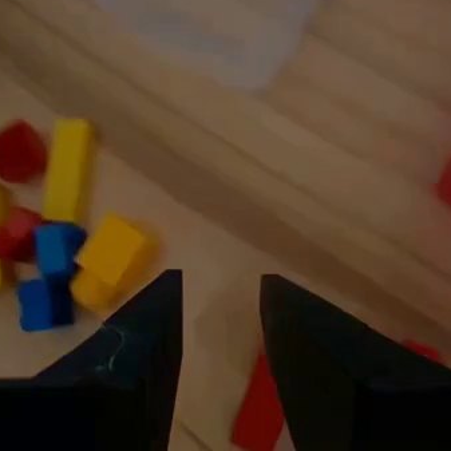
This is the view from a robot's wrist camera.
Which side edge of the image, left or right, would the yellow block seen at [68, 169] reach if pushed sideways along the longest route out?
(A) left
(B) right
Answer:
B
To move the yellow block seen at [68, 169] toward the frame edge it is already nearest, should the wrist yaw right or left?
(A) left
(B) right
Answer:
B
